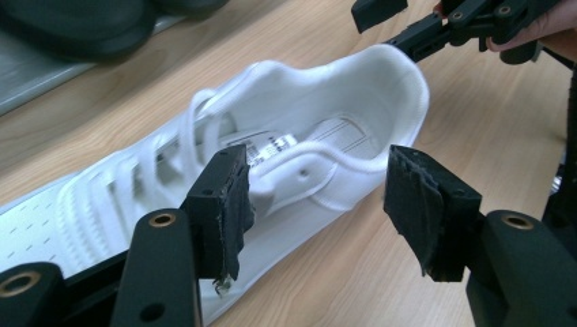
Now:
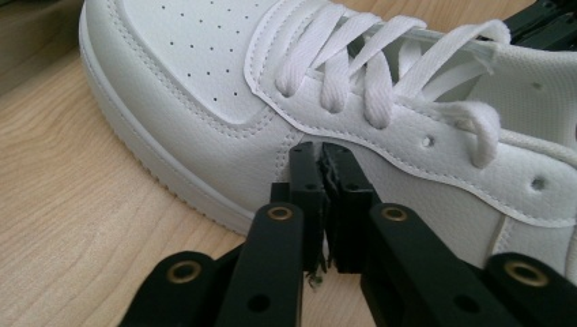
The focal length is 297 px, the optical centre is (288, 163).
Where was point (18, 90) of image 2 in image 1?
[91, 120]
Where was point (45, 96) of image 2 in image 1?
[106, 123]
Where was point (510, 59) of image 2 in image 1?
moved
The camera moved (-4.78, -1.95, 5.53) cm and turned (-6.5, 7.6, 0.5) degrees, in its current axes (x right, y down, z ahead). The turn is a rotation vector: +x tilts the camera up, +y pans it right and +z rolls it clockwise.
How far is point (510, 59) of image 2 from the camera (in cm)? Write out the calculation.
Same point in image 1: it moved, so can't triangulate
Depth ≈ 10.5 cm
